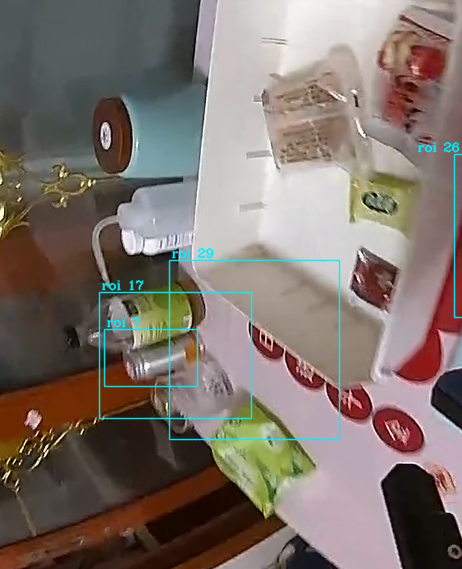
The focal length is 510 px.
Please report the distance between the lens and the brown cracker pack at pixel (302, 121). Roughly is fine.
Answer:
16 inches
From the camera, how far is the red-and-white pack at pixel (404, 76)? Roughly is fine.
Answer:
12 inches
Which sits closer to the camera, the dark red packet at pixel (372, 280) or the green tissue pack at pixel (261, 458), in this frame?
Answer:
the dark red packet
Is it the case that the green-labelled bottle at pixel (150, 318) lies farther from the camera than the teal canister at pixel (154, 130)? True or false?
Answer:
true
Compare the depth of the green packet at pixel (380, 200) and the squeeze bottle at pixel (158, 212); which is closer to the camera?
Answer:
the green packet
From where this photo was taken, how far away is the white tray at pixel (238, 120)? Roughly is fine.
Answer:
19 inches
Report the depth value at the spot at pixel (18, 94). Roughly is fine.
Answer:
21 inches
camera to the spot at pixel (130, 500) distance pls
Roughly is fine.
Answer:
41 inches
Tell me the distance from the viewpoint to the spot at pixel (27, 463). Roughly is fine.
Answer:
32 inches
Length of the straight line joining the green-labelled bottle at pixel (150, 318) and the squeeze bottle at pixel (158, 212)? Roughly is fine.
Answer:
6 inches
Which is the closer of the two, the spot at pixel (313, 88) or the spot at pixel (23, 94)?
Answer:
the spot at pixel (313, 88)
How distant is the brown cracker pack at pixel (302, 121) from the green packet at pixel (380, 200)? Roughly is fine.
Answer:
4 inches
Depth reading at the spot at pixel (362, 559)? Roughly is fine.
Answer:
23 inches
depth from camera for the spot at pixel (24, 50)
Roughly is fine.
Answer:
20 inches
